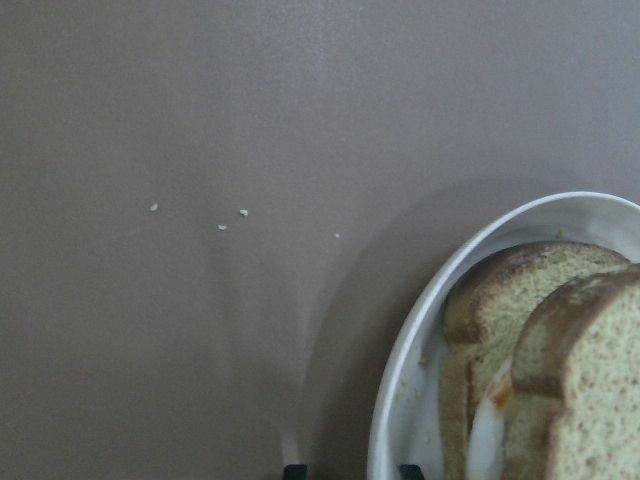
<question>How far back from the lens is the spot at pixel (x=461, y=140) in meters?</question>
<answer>0.194 metres.</answer>
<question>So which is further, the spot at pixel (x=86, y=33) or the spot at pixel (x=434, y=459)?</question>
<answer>The spot at pixel (x=434, y=459).</answer>
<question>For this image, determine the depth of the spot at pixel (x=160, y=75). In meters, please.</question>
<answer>0.149 metres.</answer>
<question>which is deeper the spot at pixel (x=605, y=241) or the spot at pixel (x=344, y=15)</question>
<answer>The spot at pixel (x=605, y=241).</answer>
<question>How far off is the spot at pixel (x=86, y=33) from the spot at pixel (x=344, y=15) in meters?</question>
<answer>0.090 metres.</answer>
